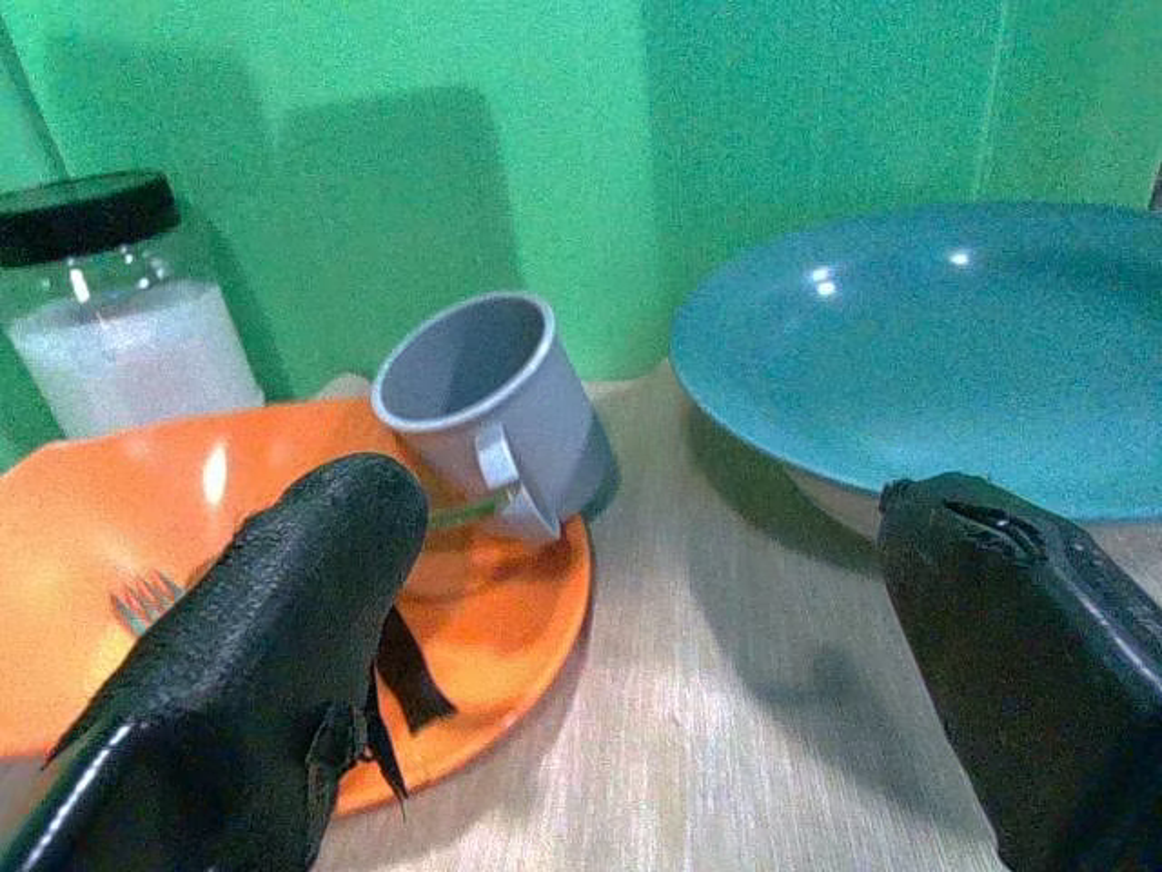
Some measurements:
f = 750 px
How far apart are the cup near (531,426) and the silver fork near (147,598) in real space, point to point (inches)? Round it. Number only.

7

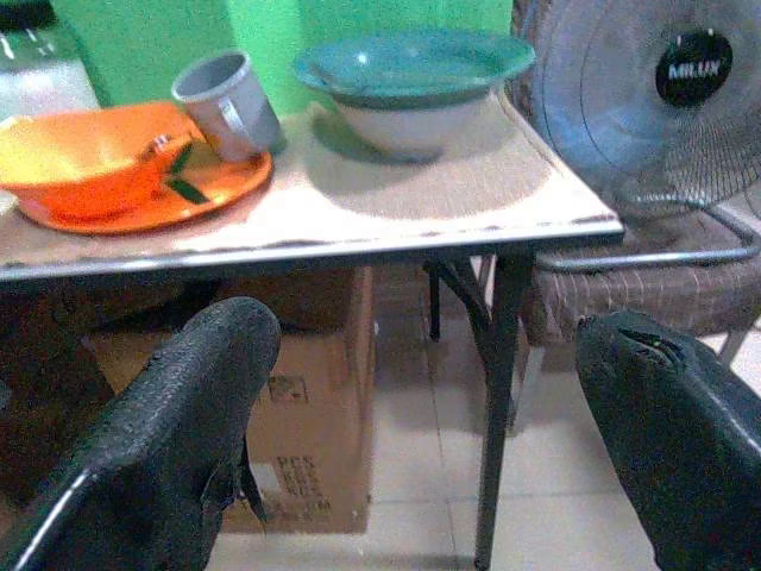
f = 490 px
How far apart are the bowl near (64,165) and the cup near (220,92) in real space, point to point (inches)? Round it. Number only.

6

